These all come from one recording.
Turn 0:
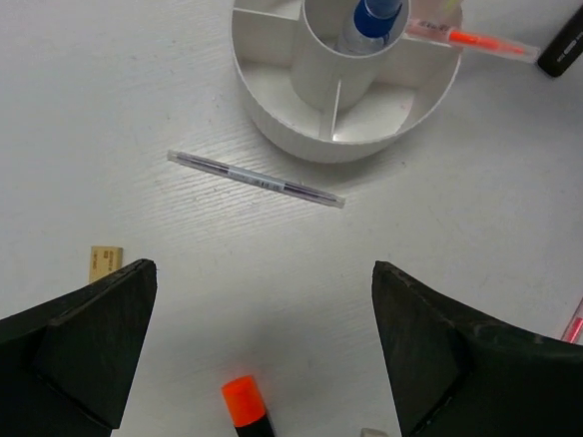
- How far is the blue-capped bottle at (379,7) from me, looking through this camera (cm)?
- approximately 20 cm
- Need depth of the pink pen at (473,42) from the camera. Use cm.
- approximately 24 cm
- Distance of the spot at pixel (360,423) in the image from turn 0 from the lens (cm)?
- approximately 33 cm
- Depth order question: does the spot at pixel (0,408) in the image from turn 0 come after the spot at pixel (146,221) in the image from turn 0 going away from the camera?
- no
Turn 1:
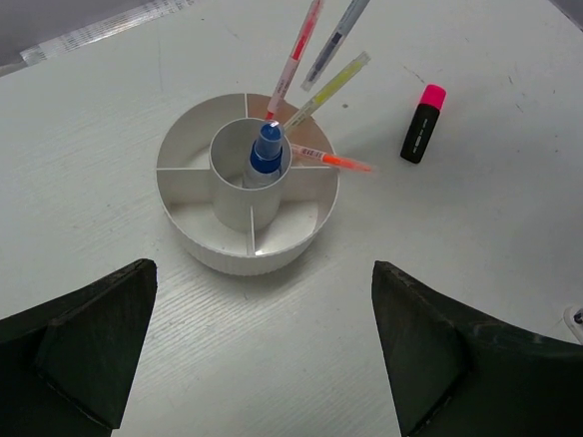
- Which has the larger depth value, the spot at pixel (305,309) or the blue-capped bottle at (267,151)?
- the spot at pixel (305,309)
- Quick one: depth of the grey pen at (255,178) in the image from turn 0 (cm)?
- approximately 33 cm
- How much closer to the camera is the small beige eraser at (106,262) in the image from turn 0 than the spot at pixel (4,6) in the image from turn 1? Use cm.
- 9 cm
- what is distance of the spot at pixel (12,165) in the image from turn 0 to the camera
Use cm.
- approximately 32 cm
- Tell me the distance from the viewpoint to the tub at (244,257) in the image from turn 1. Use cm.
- approximately 29 cm
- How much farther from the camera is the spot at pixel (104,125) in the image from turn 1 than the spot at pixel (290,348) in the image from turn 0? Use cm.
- 9 cm
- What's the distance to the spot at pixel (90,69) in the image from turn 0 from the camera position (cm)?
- approximately 33 cm
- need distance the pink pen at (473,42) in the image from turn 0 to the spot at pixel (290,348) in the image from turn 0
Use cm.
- approximately 26 cm
